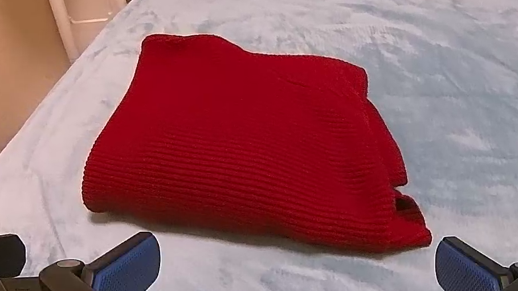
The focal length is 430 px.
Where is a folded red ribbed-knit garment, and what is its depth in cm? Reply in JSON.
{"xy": [251, 143], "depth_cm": 38.7}
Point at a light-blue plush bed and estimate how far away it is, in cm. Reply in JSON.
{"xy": [501, 126], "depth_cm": 50.2}
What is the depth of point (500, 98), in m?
0.546
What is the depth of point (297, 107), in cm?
42.3
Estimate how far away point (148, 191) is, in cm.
37.0
